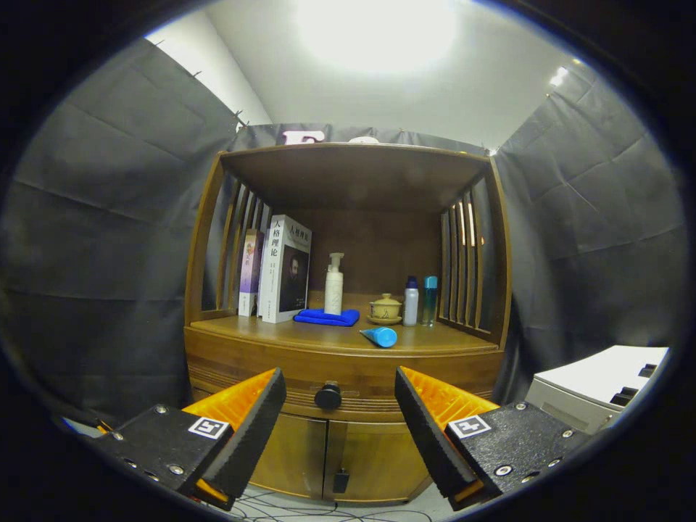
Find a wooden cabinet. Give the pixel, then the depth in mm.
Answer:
(344, 363), 300 mm

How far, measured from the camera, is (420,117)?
1761mm

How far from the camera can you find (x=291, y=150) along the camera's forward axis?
1.285ft

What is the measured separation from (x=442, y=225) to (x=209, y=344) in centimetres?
68.0

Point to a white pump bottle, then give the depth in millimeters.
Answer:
(334, 283), 585 millimeters

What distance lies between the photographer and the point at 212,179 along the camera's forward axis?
381mm

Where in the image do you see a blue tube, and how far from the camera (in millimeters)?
[381,336], 330 millimeters

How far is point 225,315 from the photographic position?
0.457 m

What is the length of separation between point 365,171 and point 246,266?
36.5 centimetres

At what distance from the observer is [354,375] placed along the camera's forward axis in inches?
11.64

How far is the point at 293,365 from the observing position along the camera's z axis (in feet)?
0.991

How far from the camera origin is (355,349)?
0.320 m

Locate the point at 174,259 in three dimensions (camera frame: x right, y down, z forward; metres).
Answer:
(-0.754, -0.019, 0.835)

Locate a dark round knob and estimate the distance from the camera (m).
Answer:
(328, 396), 0.252 m

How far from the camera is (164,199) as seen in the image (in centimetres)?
79.8

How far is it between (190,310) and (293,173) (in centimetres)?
38.5

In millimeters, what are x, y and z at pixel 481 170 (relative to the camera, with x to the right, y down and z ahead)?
(266, -209, 387)

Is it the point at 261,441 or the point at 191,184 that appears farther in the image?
the point at 191,184

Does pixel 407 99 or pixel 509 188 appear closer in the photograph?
pixel 509 188

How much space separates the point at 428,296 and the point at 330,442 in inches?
17.47

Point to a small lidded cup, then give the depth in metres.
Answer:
(386, 309), 0.543 metres

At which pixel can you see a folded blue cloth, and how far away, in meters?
(326, 317), 0.517 meters
